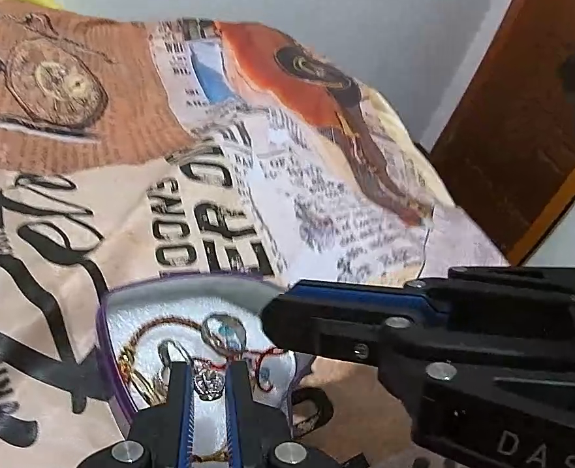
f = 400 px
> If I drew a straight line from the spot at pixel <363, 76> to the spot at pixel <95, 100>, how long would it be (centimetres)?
157.0 centimetres
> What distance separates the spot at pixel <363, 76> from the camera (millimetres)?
1752 millimetres
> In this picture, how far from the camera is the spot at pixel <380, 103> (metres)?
0.685 metres
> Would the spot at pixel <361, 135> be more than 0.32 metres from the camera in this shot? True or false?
True
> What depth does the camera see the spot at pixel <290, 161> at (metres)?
0.351 metres
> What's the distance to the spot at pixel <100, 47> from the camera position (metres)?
0.496 metres
